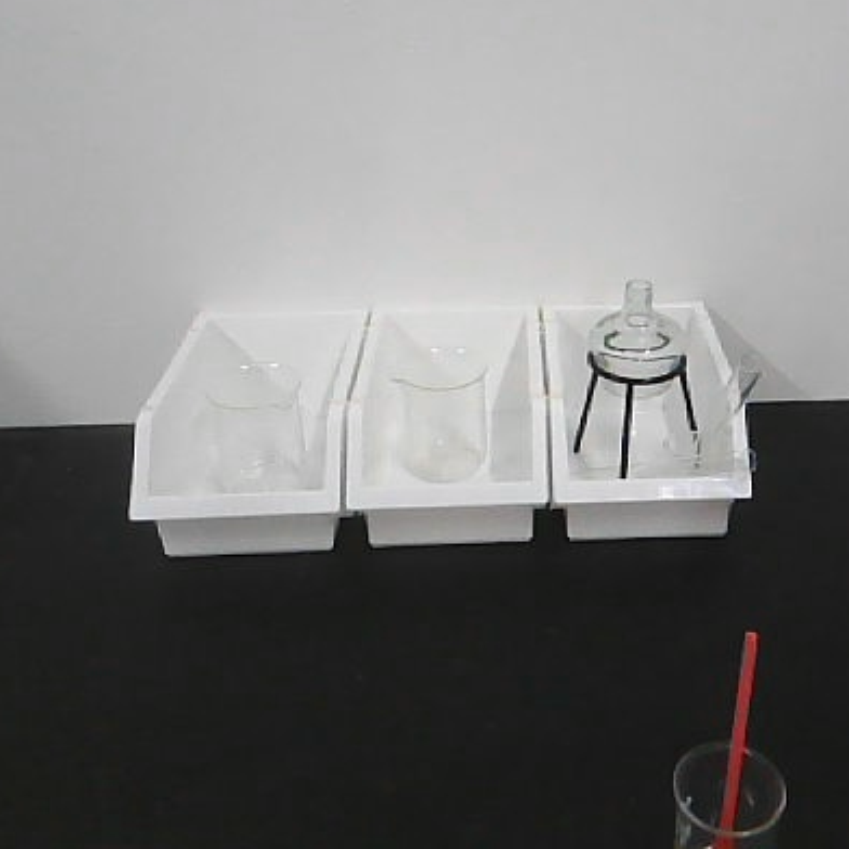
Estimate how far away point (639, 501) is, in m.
0.824
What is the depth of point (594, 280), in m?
0.999
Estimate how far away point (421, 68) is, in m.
0.907
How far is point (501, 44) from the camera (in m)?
0.903
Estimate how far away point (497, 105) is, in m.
0.924
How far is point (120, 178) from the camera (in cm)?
93.3
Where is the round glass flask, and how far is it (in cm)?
(639, 354), 89.9 cm
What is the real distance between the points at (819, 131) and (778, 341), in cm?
20.6
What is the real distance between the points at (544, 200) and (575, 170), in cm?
3.9
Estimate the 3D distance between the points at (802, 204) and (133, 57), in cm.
59.5
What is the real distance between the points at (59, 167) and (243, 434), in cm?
28.2
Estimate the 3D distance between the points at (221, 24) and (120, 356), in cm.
33.2
